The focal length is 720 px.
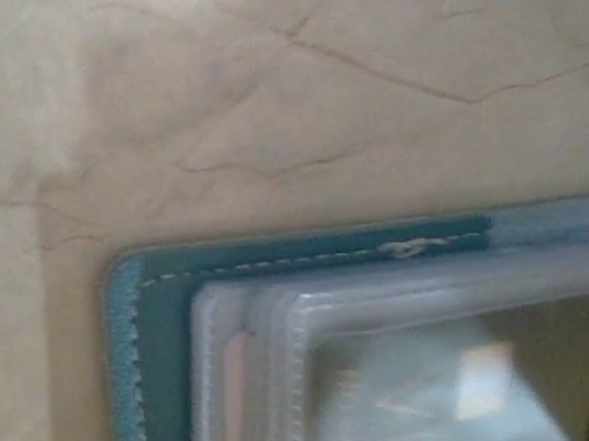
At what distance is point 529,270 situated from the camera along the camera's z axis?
107 mm

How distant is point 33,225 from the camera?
84mm

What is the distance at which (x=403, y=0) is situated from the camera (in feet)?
0.334

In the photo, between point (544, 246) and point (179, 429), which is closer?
point (179, 429)

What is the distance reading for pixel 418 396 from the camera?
0.099 m

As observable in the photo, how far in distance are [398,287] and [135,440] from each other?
40mm

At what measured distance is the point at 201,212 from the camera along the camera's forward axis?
0.308ft

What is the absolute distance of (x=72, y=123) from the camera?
8.4 cm

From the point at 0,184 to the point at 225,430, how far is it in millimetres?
43

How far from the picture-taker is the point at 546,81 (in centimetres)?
11.6

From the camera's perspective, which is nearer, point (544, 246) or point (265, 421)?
point (265, 421)

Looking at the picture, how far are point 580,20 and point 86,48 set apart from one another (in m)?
0.074

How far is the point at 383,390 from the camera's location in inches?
3.80

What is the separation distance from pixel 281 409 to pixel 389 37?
51 mm

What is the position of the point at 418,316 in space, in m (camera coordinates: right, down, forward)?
(0.016, 0.013, 0.097)

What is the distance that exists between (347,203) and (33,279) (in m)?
0.045

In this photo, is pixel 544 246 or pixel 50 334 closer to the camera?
pixel 50 334

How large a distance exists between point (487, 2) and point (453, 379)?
0.172ft

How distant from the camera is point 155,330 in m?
0.090

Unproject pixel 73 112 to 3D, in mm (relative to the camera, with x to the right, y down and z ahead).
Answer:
(-26, -13, 84)

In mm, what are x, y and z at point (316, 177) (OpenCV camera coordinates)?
(3, -6, 101)
